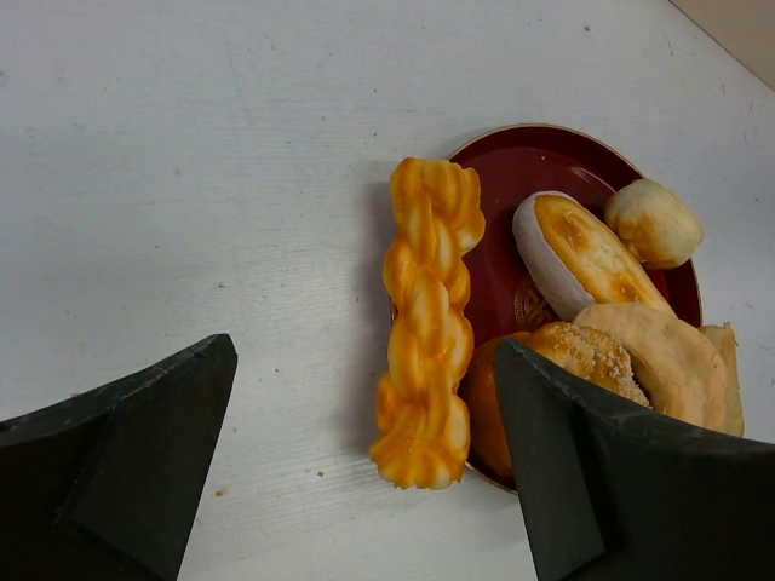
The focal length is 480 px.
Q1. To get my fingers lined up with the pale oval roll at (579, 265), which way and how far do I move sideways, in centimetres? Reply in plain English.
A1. The sideways correction needed to align the end effector with the pale oval roll at (579, 265) is 15.6cm right.

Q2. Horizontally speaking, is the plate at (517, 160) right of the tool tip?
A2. Yep

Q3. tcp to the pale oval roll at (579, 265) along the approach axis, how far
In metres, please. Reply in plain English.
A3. The gripper's remaining advance to be level with the pale oval roll at (579, 265) is 0.163m.

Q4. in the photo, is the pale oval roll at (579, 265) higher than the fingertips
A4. Yep.

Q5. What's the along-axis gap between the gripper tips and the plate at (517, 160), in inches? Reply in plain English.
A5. Along the gripper's pointing direction, the plate at (517, 160) lies ahead of the fingertips by 10.5in.

